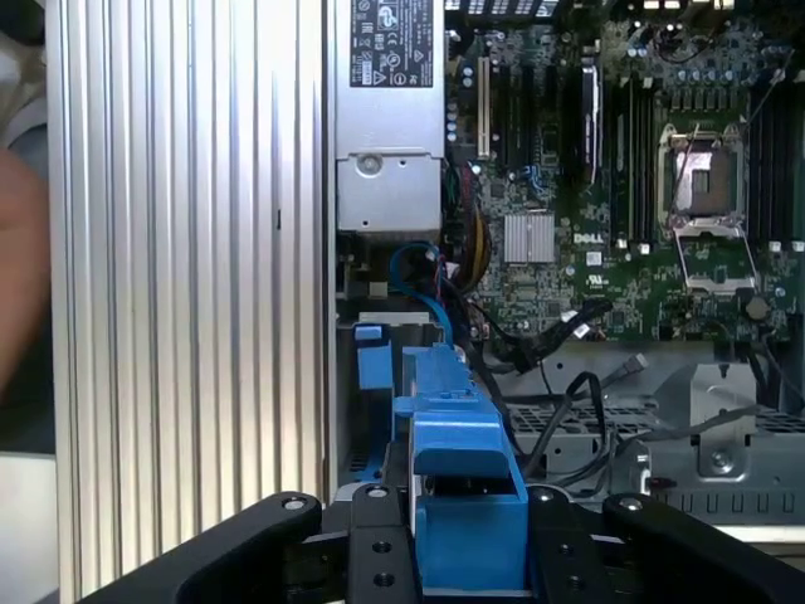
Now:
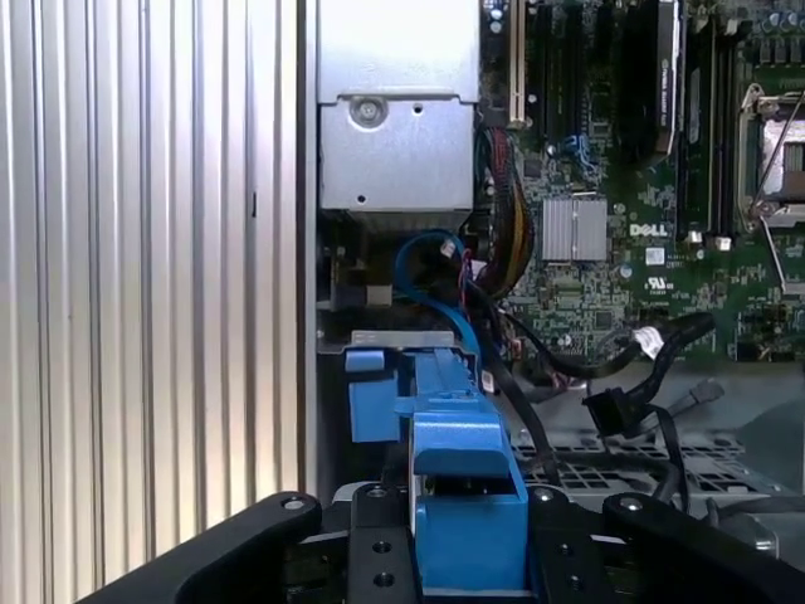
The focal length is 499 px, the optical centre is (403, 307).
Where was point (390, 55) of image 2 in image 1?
[384, 127]
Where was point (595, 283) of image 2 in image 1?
[547, 280]
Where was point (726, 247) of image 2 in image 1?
[646, 251]
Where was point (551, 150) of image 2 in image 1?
[512, 176]
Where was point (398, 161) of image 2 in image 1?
[390, 198]
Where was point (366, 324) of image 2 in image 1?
[369, 307]
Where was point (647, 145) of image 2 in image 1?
[578, 176]
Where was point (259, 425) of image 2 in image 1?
[284, 395]
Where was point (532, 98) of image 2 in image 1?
[496, 137]
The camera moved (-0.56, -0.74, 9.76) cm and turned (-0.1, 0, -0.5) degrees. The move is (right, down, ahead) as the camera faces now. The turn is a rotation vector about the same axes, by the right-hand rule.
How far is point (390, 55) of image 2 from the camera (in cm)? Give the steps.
Same point in image 1: (384, 127)
Lens distortion: small
Corrected for the turn = (384, 127) rotated by (0.1, 0, 0.5) degrees = (386, 126)
Parallax in y = 126 - 55 = 71 px
Pixels from centre = 126 - 307 = -181 px
Depth = (focal length · move down - pixels from centre · move ahead) / parallax = (499 · (-0.74) - (-181) · 9.76) / 71 = (-369.26 - (-1766.56)) / 71 = 1397.3 / 71 = 19.7 cm
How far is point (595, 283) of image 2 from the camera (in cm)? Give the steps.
Same point in image 1: (547, 280)
Lens distortion: small
Corrected for the turn = (547, 280) rotated by (0.1, 0, 0.5) degrees = (547, 280)
Parallax in x = 547 - 595 = -48 px
Pixels from centre = 547 - 403 = 144 px
Depth = (focal length · move right - pixels from centre · move ahead) / parallax = (499 · (-0.56) - 144 · 9.76) / (-48) = (-279.44 - 1405.44) / (-48) = -1684.88 / (-48) = 35.1 cm
